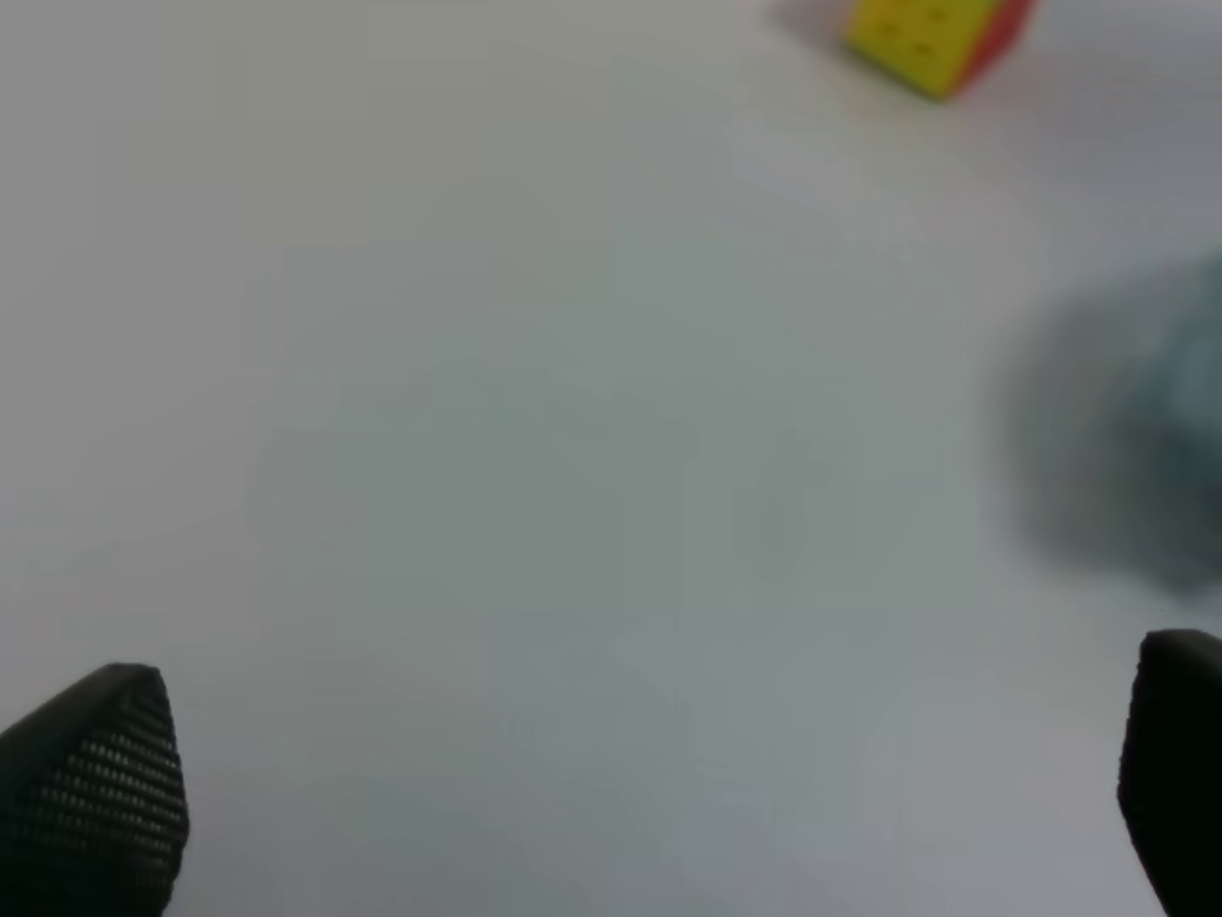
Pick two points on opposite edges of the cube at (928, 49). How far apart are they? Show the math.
Real size ≈ 6.3 cm
Edge pixels: (856, 49), (1007, 49)
Size in pixels = 1007 − 856 = 151 px
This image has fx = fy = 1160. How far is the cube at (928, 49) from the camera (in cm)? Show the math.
Distance = focal length × real size / size in pixels = 1160 × 6.3 / 151 = 48.4 cm
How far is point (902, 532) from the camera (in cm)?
39.7
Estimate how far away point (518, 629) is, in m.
0.376
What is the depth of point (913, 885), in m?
0.342
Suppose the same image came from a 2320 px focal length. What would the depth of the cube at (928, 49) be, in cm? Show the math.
Distance = focal length × real size / size in pixels = 2320 × 6.3 / 151 = 96.8 cm
